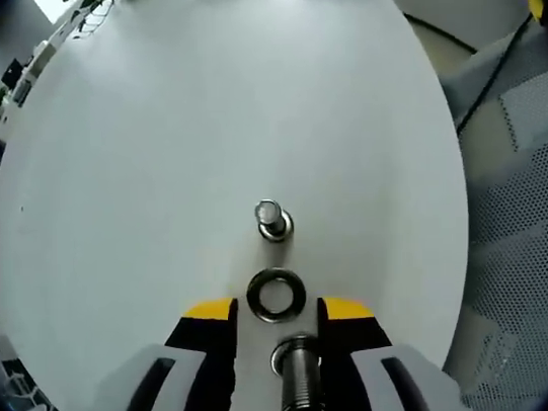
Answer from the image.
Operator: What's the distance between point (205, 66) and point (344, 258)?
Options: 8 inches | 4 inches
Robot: 8 inches
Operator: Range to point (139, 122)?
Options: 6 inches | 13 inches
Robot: 6 inches
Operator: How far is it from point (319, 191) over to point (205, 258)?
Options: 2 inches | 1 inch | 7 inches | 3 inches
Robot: 3 inches
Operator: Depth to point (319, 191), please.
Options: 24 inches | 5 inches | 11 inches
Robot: 5 inches
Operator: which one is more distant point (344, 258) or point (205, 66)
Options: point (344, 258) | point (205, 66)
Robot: point (205, 66)
